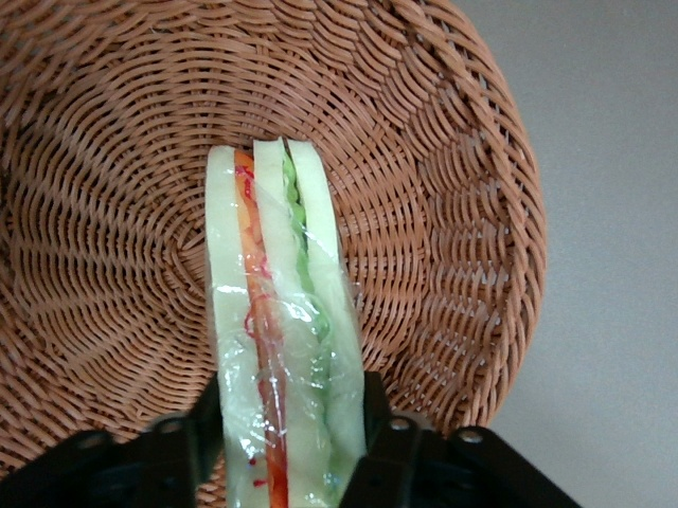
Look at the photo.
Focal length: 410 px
Give me the depth of the surface at x=217, y=187.
(1) 152 mm (2) 69 mm
1
Quick one: depth of the surface at x=359, y=256?
(1) 454 mm (2) 212 mm
2
Which is more close to camera, the surface at x=430, y=153 or the surface at x=79, y=465?
(1) the surface at x=79, y=465 (2) the surface at x=430, y=153
1
The surface at x=340, y=206 to the surface at x=359, y=256, how far?
(1) 16 mm (2) 5 mm (3) 27 mm (4) 9 mm
3
dist the surface at x=217, y=187 to the surface at x=119, y=270?
(1) 24 mm (2) 12 mm (3) 49 mm (4) 97 mm
4
What's the depth of the surface at x=340, y=206 in this frame?
(1) 207 mm (2) 131 mm
1
